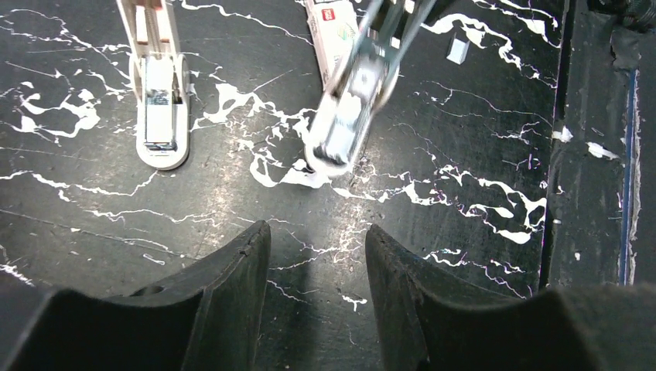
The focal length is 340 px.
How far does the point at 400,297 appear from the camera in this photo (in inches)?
3.25

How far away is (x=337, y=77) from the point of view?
0.524ft

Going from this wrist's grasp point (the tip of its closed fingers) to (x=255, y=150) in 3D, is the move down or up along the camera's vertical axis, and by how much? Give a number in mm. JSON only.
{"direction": "up", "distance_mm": 42}

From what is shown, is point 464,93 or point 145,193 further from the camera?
point 464,93

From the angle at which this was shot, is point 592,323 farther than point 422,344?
No

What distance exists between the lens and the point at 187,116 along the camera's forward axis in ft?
0.665

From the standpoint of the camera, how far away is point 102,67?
20.1 centimetres

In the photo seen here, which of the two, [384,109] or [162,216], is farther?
[384,109]

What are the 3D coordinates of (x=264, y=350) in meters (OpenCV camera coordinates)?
(-0.033, 0.094, 0.193)

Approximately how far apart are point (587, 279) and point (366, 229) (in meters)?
0.177

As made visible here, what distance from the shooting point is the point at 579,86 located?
277mm

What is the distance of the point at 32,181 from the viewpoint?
18.3 cm

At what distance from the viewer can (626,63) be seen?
0.290m

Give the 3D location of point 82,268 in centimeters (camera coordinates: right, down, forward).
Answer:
(-13.1, 4.4, 18.1)

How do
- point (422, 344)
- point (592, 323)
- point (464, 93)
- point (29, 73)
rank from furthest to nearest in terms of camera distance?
1. point (464, 93)
2. point (29, 73)
3. point (422, 344)
4. point (592, 323)

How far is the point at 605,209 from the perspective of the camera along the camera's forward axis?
26.1 centimetres

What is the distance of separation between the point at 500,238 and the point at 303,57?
0.616 ft

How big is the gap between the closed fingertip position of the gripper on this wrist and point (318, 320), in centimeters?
8.1

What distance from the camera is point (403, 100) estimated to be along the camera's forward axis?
0.783 ft

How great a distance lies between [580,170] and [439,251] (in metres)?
0.144

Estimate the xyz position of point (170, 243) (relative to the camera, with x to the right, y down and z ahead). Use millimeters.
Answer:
(-87, 32, 192)

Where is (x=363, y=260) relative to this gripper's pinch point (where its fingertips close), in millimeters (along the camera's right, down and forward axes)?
(29, 28, 64)

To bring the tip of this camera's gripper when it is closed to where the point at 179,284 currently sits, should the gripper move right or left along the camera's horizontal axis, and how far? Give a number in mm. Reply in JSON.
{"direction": "left", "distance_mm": 31}

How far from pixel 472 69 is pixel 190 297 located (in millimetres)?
262

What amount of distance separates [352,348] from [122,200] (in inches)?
6.35

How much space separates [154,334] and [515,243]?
0.250 meters

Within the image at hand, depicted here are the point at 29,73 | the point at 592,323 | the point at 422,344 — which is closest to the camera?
the point at 592,323
